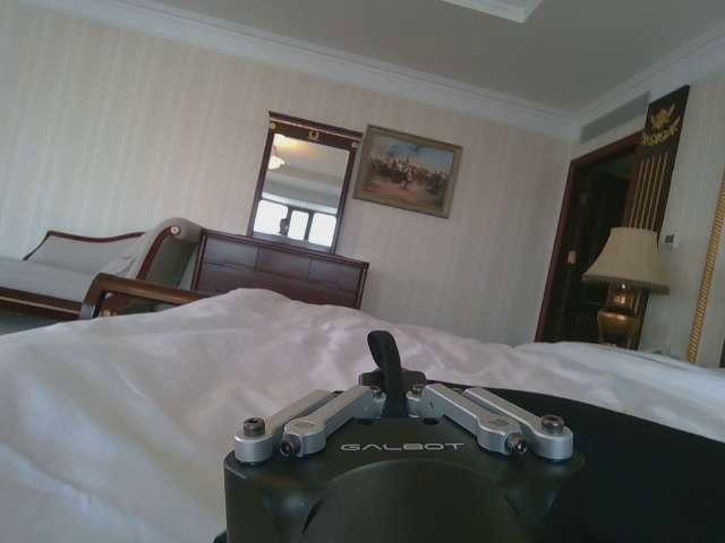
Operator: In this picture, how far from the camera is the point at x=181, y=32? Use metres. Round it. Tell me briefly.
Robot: From the viewpoint of this photo, the point at x=181, y=32 is 3.41 metres away.
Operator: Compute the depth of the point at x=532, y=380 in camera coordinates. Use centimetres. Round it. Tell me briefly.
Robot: The estimated depth of the point at x=532, y=380 from the camera is 82 centimetres.
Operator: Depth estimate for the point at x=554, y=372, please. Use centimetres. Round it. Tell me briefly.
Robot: Along the camera's viewing axis, the point at x=554, y=372 is 105 centimetres out.
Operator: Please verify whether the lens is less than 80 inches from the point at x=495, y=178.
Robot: No
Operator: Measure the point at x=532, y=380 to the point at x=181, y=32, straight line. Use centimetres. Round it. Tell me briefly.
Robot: Going straight from the point at x=532, y=380 to the point at x=181, y=32 covers 374 centimetres.
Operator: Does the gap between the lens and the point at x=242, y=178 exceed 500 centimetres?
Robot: No
